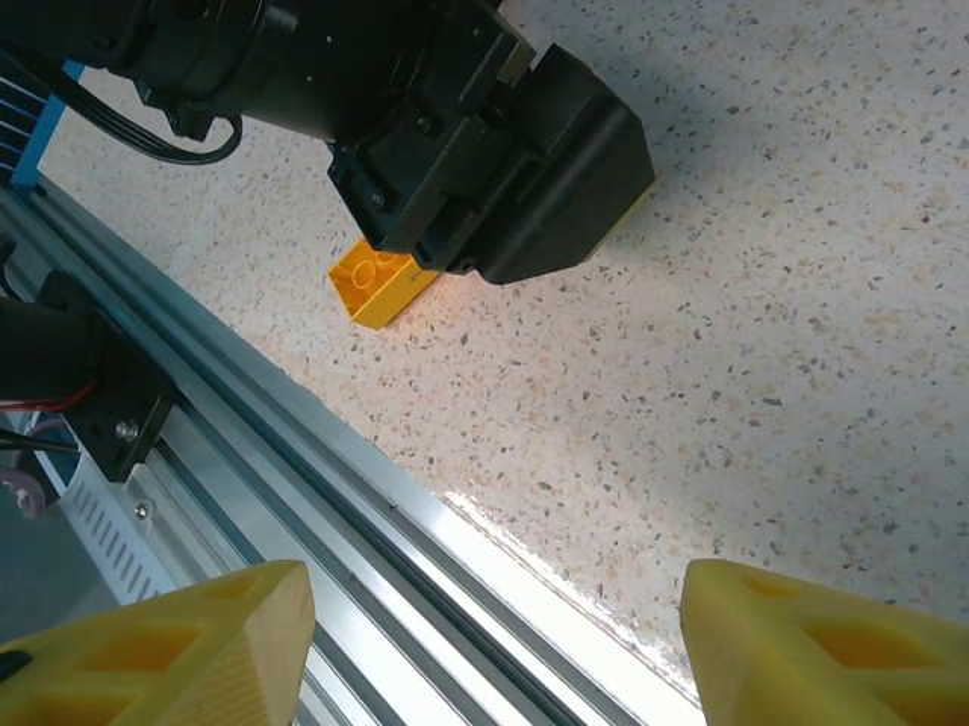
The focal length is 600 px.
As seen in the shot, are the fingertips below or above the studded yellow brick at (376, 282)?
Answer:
In the shot, the fingertips are below the studded yellow brick at (376, 282).
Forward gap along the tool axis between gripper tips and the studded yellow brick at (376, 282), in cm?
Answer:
About 18.6cm along the axis.
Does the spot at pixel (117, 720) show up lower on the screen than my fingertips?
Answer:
Yes.
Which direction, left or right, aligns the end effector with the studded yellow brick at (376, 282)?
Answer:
Left.
